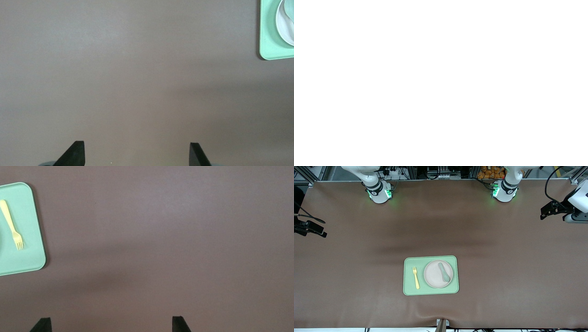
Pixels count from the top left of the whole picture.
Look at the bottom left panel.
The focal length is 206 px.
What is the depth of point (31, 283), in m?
0.637
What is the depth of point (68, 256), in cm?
62.0
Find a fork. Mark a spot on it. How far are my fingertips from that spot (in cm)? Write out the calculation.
Where the fingertips would meet: at (112, 319), depth ~ 16.4 cm
Fork: at (10, 224), depth ~ 61.6 cm
Ahead = object depth - fingertip depth = 61.6 - 16.4 = 45.2 cm
Right of the fingertips ~ -33.7 cm
Down from the fingertips ~ -12.2 cm
Distance = sqrt(ahead**2 + right**2 + down**2) = sqrt(45.2**2 + (-33.7)**2 + (-12.2)**2) = 57.7 cm
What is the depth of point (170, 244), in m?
0.597
